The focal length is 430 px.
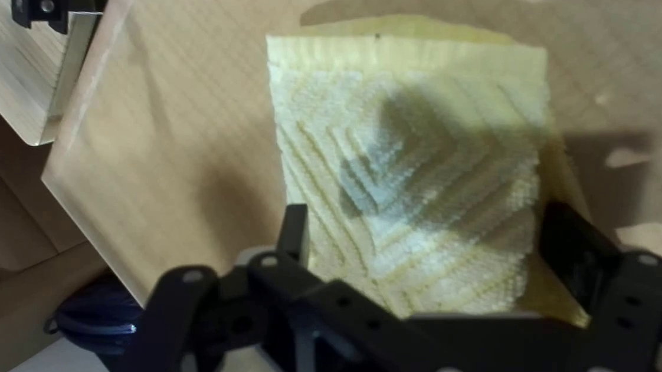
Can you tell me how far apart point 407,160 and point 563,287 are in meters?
0.07

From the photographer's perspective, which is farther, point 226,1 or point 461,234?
point 226,1

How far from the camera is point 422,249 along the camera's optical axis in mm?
150

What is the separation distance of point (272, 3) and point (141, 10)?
0.09 meters

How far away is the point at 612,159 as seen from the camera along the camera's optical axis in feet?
0.49

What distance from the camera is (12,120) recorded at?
40.7 cm

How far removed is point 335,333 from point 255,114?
15.6cm

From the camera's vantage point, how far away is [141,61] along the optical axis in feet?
0.81

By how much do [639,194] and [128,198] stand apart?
287 millimetres

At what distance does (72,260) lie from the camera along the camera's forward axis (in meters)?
1.43

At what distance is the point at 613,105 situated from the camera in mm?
143

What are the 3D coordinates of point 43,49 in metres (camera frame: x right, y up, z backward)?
(-0.226, 0.108, -0.350)

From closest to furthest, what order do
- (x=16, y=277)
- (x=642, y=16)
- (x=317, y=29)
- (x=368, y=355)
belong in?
(x=368, y=355) < (x=642, y=16) < (x=317, y=29) < (x=16, y=277)

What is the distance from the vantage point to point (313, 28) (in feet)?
0.56

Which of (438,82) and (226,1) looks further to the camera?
(226,1)

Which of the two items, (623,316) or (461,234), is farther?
(461,234)

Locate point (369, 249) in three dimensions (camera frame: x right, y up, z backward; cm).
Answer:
(1.5, -2.4, -16.3)

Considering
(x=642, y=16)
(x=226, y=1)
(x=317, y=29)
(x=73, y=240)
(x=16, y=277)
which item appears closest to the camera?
(x=642, y=16)

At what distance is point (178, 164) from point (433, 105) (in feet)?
0.58

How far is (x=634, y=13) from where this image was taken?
132mm

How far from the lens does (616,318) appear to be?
0.09 m

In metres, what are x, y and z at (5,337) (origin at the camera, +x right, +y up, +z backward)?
(-0.997, -0.465, -1.376)

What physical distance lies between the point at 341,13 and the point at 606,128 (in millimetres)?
110
